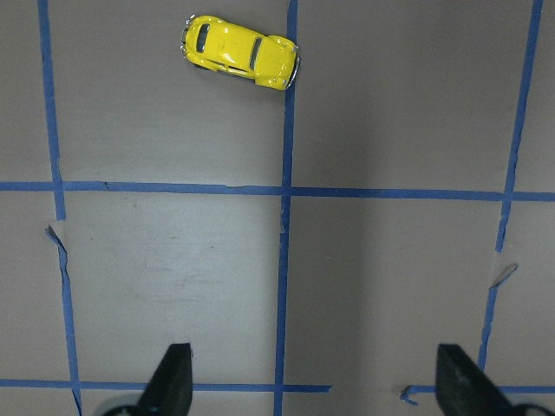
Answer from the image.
the yellow beetle car distance to camera (centimeters) ... 37.9
lateral correction for the yellow beetle car (centimeters; use signs: + is right) ... -7.2
